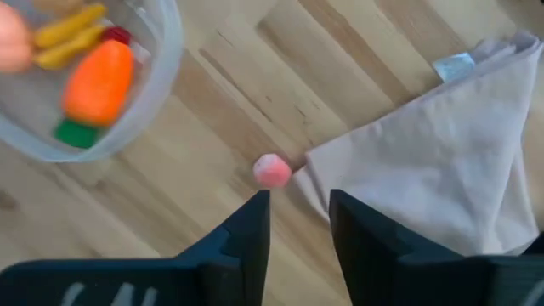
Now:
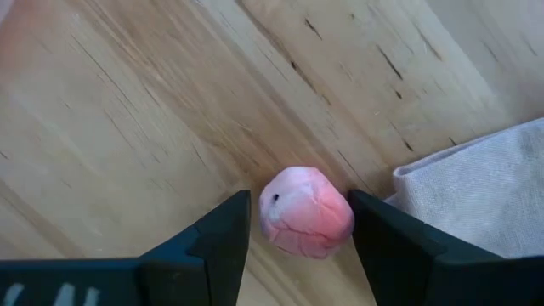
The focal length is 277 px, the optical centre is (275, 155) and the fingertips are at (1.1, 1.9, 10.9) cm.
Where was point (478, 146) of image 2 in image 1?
[336, 140]
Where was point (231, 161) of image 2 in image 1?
[240, 154]
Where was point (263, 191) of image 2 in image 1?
[254, 164]
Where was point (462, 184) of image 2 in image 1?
[332, 156]
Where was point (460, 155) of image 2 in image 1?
[330, 145]
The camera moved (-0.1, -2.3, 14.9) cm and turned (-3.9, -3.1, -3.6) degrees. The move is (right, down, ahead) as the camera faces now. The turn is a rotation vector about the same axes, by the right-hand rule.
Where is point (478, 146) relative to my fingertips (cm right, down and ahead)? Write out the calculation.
In image 1: (336, 140)
Lens distortion: small
With the camera's turn undone = (336, 140) rotated by (3.9, 3.1, 3.6) degrees = (354, 125)
Parallax in x = 354 - 478 = -124 px
Pixels from centre = 354 - 275 = 79 px
Depth = (focal length * move right - pixels from centre * move ahead) / parallax = (277 * (-0.1) - 79 * 14.9) / (-124) = (-27.7 - 1177.1) / (-124) = -1204.8 / (-124) = 9.7 cm
Right of the camera = (x - centre x) * depth / focal length = (478 - 275) * 9.7 / 277 = 7.1 cm
Down from the camera = (y - centre y) * depth / focal length = (146 - 155) * 9.7 / 277 = -0.3 cm
From the fingertips = (right, down, depth) - fingertips = (7.1, -0.3, 9.7) - (1.1, 1.9, 10.9) = (6.0, -2.2, -1.2) cm
If I closed now, would that point be between the fingertips? no
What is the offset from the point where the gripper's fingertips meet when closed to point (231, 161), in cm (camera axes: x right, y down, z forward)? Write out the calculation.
In image 1: (240, 154)
Lens distortion: small
With the camera's turn undone = (240, 154) rotated by (3.9, 3.1, 3.6) degrees = (256, 133)
Parallax in y = 133 - 161 = -28 px
Pixels from centre = 133 - 155 = -22 px
Depth = (focal length * move down - pixels from centre * move ahead) / parallax = (277 * (-2.3) - (-22) * 14.9) / (-28) = (-637.1 - (-327.8)) / (-28) = -309.3 / (-28) = 11.0 cm
Right of the camera = (x - centre x) * depth / focal length = (231 - 275) * 11.0 / 277 = -1.7 cm
Down from the camera = (y - centre y) * depth / focal length = (161 - 155) * 11.0 / 277 = 0.2 cm
From the fingertips = (right, down, depth) - fingertips = (-1.7, 0.2, 11.0) - (1.1, 1.9, 10.9) = (-2.8, -1.7, 0.1) cm
If I closed now, would that point be between the fingertips? maybe
